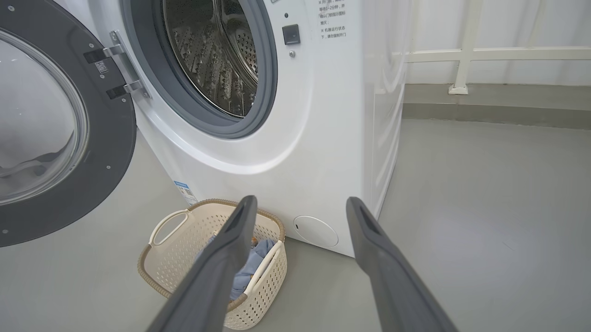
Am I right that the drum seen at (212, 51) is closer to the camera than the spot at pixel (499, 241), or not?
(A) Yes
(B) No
B

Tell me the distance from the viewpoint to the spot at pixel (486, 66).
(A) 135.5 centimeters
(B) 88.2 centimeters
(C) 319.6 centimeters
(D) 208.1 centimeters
B

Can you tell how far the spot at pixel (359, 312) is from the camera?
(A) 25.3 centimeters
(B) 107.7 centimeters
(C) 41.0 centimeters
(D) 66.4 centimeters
C

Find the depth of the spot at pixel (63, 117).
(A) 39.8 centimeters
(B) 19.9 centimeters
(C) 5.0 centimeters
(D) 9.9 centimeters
A

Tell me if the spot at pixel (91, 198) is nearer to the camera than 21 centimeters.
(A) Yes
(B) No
B

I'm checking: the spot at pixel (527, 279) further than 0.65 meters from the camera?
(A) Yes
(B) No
B

